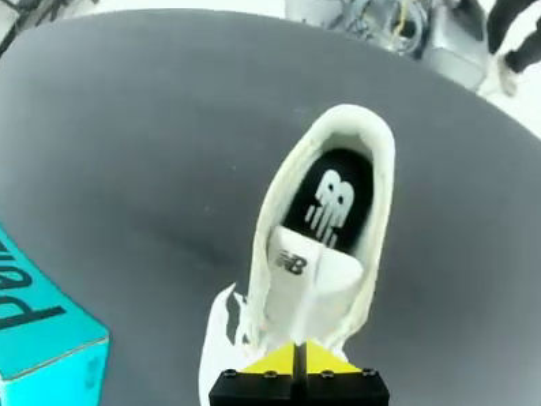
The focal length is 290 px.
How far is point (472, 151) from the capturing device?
25.2 cm

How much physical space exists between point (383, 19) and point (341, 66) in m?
0.919

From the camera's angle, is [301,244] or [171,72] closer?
[301,244]

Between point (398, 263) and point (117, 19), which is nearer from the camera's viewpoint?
point (398, 263)

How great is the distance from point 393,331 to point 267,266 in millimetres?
157

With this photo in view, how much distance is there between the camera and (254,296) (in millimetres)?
160

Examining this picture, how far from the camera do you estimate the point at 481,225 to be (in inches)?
9.37

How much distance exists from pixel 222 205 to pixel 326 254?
137 millimetres

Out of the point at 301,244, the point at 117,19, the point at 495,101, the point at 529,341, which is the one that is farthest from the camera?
the point at 495,101

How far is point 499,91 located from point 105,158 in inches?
62.64

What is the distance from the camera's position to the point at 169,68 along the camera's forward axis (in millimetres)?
300

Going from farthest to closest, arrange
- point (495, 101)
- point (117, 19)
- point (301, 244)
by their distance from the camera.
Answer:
point (495, 101), point (117, 19), point (301, 244)

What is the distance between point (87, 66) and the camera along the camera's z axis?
12.64 inches

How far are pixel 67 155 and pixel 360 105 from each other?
1.148 feet

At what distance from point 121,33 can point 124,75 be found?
0.093 metres

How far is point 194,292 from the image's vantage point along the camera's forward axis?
0.835 ft

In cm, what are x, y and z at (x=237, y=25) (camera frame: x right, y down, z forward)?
(-4.5, -21.8, 30.3)

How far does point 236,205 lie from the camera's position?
10.41 inches

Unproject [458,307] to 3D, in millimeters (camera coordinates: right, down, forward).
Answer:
(185, 100, 227)

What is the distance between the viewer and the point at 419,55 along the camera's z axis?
35.56 inches

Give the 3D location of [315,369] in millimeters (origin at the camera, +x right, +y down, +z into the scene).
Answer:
(15, 58, 88)

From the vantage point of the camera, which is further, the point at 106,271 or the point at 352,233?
the point at 106,271

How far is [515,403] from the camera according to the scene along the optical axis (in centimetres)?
19.1
